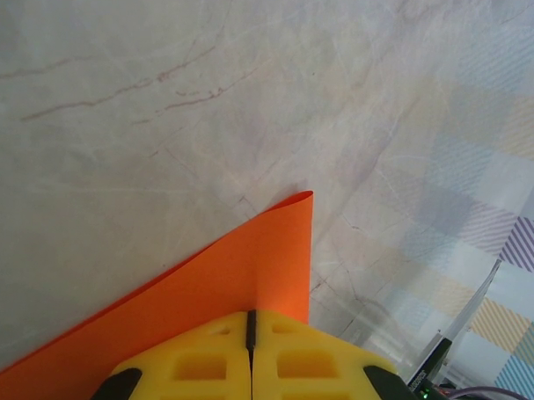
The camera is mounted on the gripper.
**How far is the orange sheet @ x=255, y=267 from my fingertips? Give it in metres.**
Approx. 0.022 m

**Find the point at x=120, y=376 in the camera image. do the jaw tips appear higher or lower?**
Higher

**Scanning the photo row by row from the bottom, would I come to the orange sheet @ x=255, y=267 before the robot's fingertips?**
No

